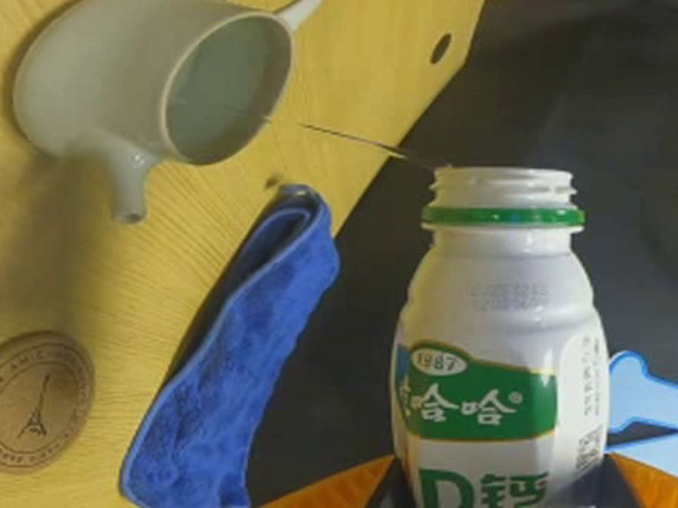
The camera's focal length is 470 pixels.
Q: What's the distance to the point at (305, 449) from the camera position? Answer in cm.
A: 45.8 centimeters
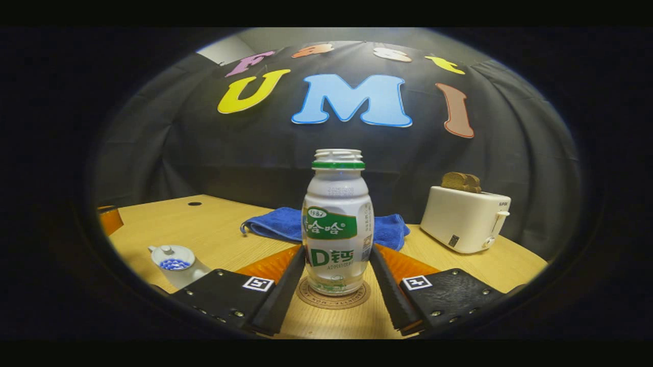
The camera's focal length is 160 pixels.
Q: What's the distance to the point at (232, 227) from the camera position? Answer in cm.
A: 32.8 centimeters
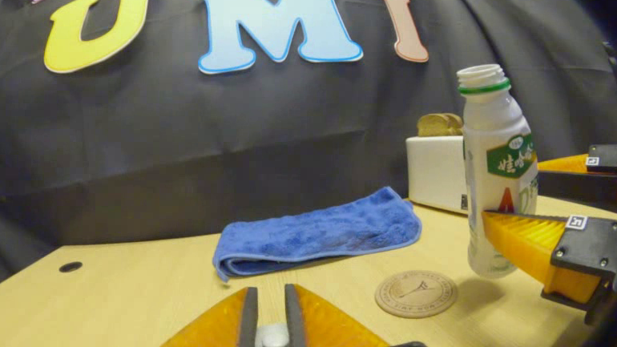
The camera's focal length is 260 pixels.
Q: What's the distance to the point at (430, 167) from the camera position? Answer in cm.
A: 56.0 centimeters
